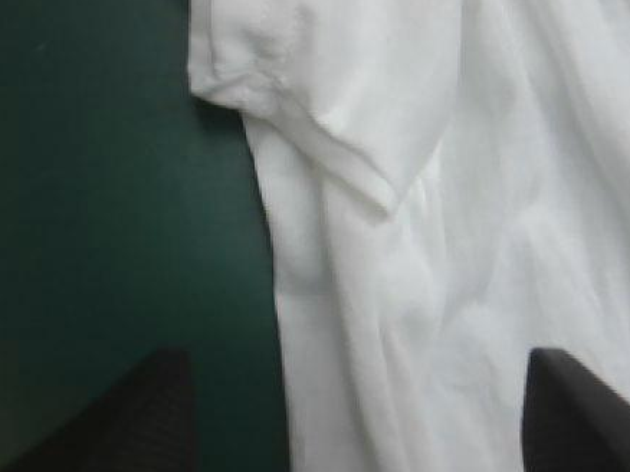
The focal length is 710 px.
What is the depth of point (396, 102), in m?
0.198
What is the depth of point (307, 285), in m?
0.189
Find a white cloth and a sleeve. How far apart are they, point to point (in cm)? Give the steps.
White cloth: at (534, 118), depth ≈ 20.7 cm
Sleeve: at (324, 30), depth ≈ 19.7 cm
Difference in the image plane ≈ 6.5 cm
Depth difference = 20.7 - 19.7 = 1.0 cm
Straight-line distance = √(difference in the image plane² + depth difference²) = √(6.5² + 1.0²) = 6.6 cm
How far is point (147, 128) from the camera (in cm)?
19.2
